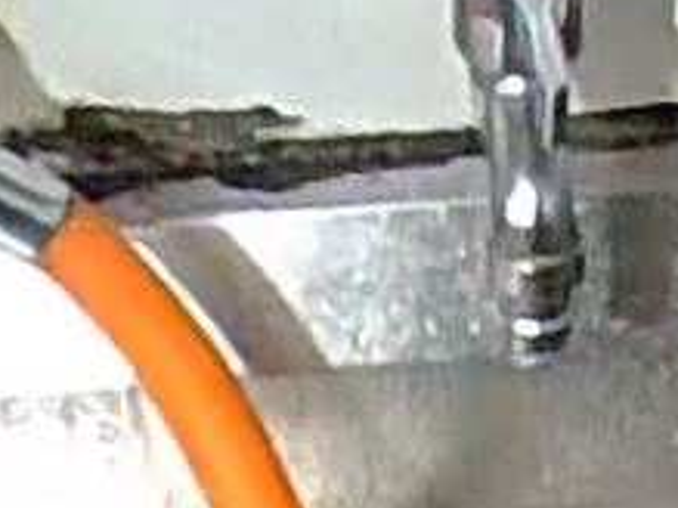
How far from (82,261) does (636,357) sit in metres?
0.165

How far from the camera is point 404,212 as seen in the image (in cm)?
59.0

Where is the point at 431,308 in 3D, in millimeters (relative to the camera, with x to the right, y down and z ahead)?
(26, 15, 598)

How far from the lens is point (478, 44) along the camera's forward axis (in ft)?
1.518

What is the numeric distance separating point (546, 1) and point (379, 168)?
0.160 metres

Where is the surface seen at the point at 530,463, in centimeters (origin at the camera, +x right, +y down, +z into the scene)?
(5.6, 6.1, 61.8)

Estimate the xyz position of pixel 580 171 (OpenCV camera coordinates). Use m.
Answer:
(0.066, -0.022, 0.578)

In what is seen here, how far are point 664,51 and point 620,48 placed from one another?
12mm

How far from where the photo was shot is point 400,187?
58.9cm

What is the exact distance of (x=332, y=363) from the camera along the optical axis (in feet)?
1.968

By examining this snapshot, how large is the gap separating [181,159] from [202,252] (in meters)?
0.026

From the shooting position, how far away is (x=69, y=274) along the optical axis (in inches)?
20.07

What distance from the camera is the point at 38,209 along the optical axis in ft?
1.663

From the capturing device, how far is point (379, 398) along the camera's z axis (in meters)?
0.612

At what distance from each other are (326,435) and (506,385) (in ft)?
0.179

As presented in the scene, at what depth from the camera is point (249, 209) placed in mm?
583

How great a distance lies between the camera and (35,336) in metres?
0.633

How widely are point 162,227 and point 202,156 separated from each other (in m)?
0.022
